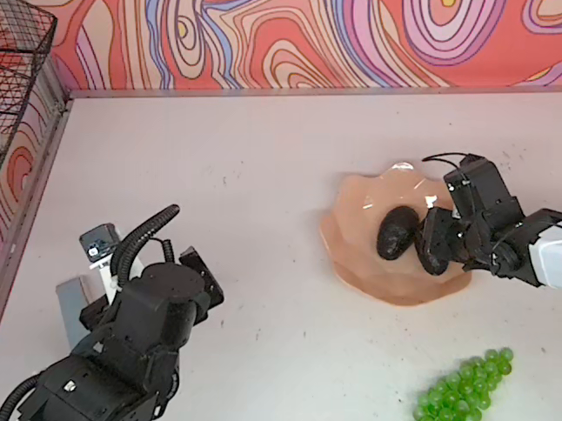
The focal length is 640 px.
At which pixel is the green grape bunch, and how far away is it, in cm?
(445, 414), 81.3 cm
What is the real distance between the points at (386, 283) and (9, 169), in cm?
67.8
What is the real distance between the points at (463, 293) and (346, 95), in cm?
51.0
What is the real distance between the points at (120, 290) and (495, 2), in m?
0.852
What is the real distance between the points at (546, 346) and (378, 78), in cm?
59.1
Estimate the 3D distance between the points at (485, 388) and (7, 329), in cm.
68.6
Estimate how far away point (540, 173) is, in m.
1.127
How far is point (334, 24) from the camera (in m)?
1.168
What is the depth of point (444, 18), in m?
1.167
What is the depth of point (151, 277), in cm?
56.4
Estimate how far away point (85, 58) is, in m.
1.204
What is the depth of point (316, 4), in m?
1.139
